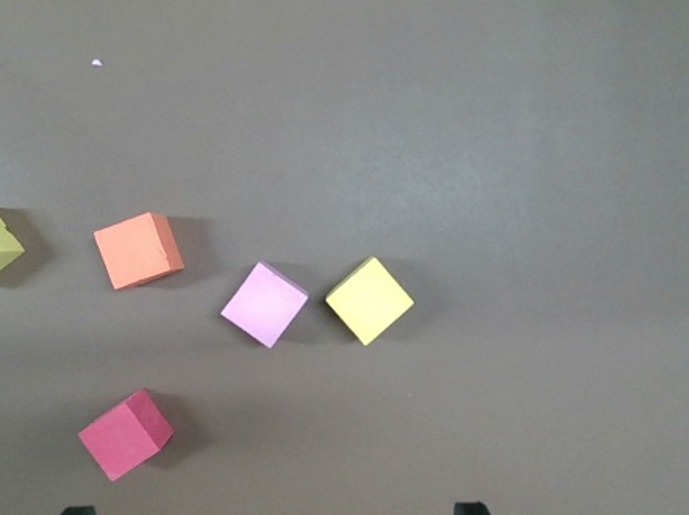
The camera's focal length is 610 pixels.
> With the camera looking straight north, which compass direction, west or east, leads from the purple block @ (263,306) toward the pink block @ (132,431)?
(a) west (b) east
a
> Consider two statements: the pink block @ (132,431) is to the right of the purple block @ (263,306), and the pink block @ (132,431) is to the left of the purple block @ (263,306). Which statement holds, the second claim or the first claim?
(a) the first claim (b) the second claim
b
